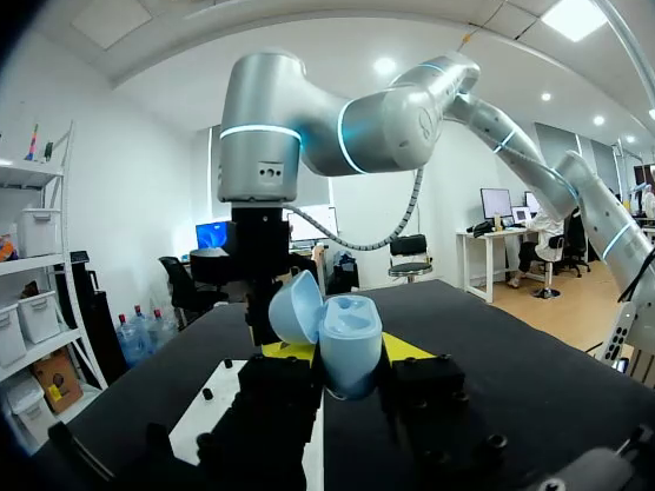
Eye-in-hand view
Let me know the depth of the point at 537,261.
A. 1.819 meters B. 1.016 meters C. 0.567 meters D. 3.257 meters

A

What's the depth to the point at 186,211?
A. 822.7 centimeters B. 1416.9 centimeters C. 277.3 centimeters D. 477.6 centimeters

C

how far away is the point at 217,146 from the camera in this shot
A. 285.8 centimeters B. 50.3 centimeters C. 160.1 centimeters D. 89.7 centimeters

A

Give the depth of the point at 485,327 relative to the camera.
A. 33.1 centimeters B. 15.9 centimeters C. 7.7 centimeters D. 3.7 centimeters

A

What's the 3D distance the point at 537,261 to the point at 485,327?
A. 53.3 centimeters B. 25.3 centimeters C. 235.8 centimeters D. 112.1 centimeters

C

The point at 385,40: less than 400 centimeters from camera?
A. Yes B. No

A

